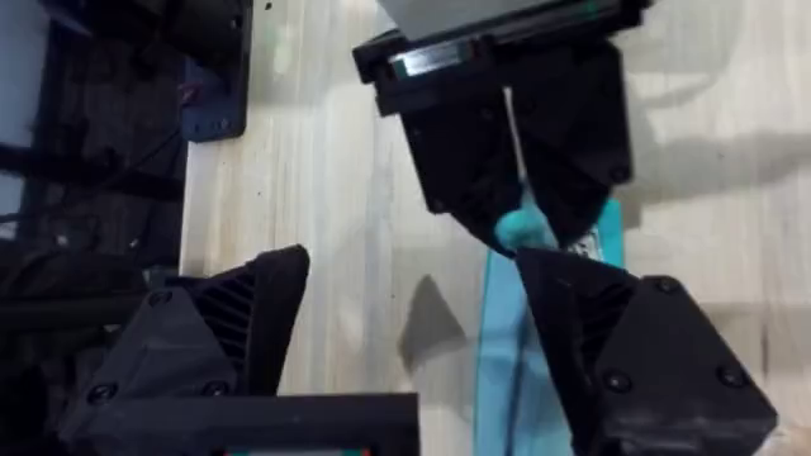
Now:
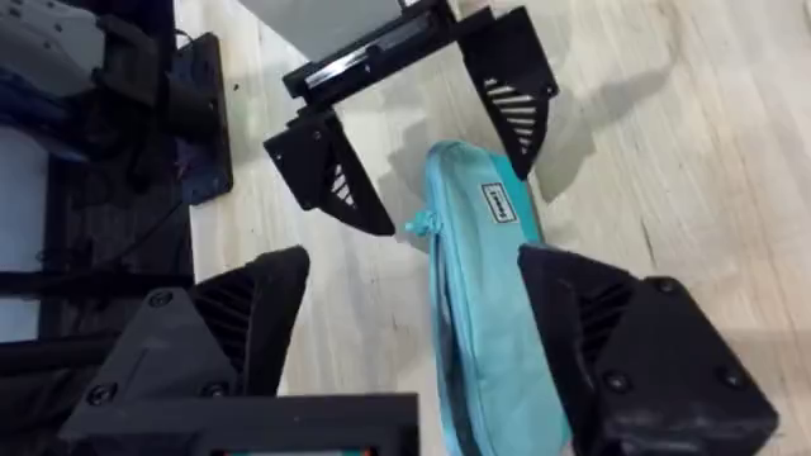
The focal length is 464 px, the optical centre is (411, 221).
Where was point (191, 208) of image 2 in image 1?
[191, 145]
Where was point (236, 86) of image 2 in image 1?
[268, 5]
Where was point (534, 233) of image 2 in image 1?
hidden
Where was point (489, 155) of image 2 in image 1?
hidden
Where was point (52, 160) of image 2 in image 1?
[54, 25]
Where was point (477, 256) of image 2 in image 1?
hidden
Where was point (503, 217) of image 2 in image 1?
hidden
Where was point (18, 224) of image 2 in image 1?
[11, 87]
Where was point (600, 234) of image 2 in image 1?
hidden
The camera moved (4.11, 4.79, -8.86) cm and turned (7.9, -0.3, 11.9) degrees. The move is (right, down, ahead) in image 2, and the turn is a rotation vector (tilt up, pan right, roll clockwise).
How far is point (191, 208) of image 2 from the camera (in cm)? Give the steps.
Match in image 1: (191, 145)
Lens distortion: small
Corrected for the turn = (191, 145) rotated by (-7.9, 0.3, -11.9) degrees = (191, 255)
Parallax in y = 255 - 208 = 47 px
Pixels from centre = 255 - 221 = 34 px
Depth = (focal length * move down - pixels from centre * move ahead) / parallax = (464 * 4.79 - 34 * (-8.86)) / 47 = (2222.56 - (-301.24)) / 47 = 2523.8 / 47 = 53.7 cm
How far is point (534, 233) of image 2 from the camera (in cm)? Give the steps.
Match in image 1: hidden, so can't triangulate
Estimated depth: about 33.2 cm
